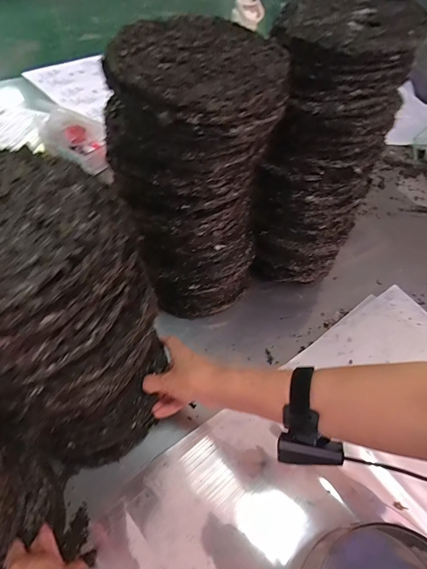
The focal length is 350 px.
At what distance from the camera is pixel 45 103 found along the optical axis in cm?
116.7

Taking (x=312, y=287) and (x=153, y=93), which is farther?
(x=312, y=287)

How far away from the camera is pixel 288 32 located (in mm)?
446

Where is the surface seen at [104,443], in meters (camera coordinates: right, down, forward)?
(-0.135, 0.199, 0.428)

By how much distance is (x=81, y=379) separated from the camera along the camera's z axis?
0.29 metres

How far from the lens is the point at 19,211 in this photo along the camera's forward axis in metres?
0.27

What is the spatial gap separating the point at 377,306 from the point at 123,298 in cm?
58.2

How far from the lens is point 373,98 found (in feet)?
1.49

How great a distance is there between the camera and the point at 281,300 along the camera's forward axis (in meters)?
0.75

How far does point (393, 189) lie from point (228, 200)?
0.79 metres

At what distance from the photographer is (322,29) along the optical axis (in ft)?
1.46

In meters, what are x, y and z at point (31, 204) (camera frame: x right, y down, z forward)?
(-0.138, -0.060, 0.271)

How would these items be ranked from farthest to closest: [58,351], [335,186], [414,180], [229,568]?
[414,180], [335,186], [229,568], [58,351]

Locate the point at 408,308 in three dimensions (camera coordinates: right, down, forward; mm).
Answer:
(407, 51, 716)

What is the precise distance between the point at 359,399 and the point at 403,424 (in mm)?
39

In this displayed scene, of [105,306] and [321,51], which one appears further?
[321,51]

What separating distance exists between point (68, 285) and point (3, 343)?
0.175 ft

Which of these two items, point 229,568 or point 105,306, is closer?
point 105,306

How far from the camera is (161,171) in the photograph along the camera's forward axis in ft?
1.46

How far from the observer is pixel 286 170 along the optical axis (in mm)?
545

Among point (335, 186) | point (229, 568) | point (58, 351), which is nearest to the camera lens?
point (58, 351)

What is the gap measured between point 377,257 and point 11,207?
1200mm

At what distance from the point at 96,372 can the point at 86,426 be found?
0.16 metres
